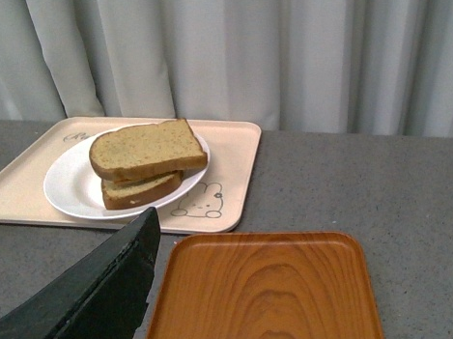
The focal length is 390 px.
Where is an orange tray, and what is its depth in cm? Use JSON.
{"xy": [266, 295], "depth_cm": 39.9}
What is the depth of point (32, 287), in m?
0.41
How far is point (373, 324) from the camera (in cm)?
36.7
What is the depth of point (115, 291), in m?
0.07
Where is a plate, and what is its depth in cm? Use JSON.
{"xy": [72, 192], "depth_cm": 54.0}
